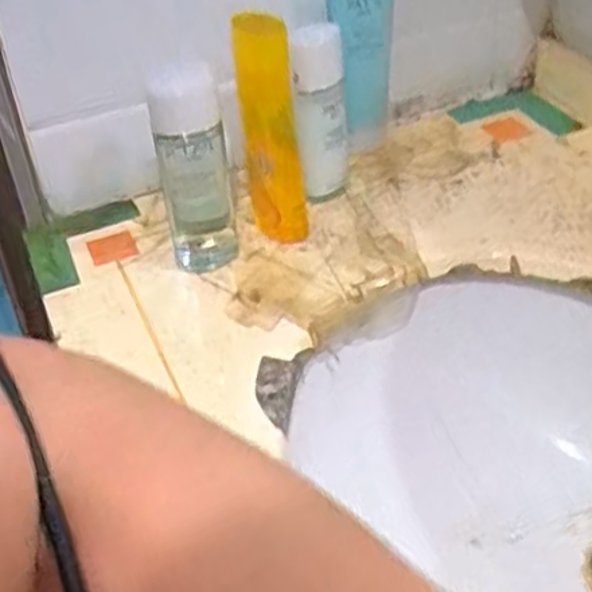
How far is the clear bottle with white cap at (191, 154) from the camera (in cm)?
62.5
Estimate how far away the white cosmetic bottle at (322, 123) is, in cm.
67.3
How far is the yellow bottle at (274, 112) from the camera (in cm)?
63.8
